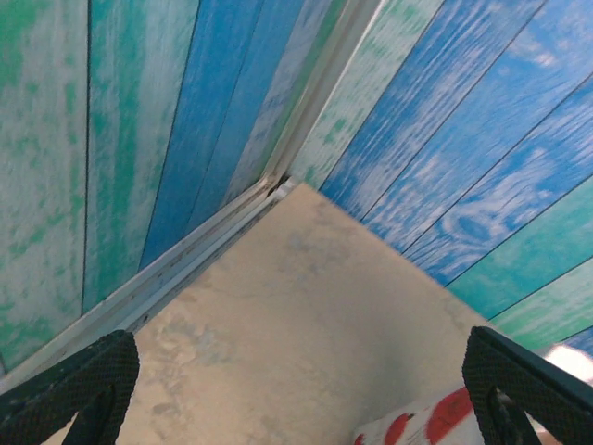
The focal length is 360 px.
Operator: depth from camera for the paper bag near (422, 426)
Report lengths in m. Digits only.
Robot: 0.274
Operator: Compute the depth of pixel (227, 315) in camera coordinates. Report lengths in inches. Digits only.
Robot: 17.0
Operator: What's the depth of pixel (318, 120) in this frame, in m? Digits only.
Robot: 0.596
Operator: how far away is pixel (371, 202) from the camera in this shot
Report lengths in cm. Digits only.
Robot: 62.9
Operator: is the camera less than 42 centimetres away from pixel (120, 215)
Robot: Yes
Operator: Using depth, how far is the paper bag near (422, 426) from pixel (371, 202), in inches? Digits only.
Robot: 15.9
